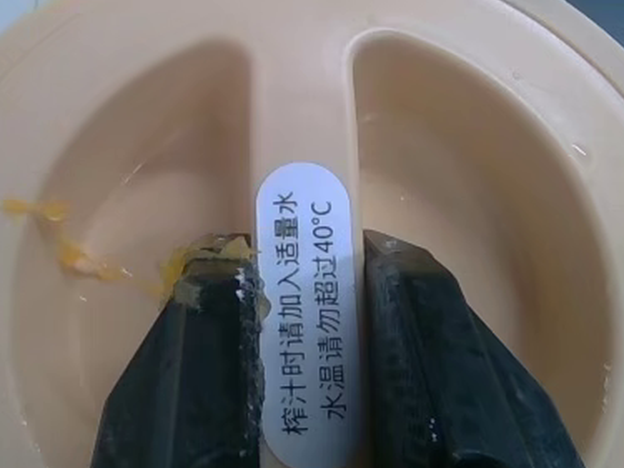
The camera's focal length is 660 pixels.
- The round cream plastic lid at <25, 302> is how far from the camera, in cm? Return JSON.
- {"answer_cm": 9.7}
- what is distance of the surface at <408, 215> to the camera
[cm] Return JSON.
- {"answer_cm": 12.1}
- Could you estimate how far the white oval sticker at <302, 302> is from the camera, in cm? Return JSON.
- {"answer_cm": 8.8}
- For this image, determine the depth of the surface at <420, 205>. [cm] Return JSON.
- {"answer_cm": 12.1}
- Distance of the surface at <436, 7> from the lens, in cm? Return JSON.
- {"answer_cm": 11.6}
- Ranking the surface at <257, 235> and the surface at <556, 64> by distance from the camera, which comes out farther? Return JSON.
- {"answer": "surface at <556, 64>"}
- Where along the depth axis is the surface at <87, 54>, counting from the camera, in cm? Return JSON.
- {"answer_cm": 10.7}
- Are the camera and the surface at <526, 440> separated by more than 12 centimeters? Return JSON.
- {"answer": false}
